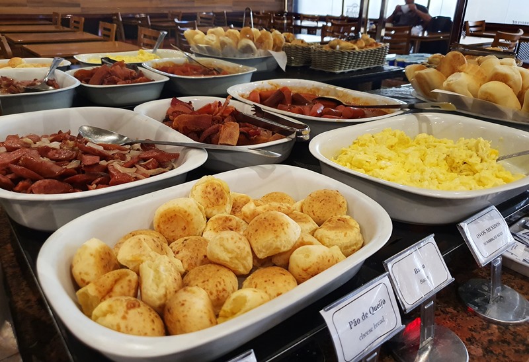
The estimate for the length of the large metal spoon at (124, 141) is 30 cm.
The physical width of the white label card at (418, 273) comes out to 8 cm.
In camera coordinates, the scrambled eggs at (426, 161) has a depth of 82 cm.
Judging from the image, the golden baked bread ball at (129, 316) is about 7 cm long.
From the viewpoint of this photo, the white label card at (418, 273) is 64 cm away.
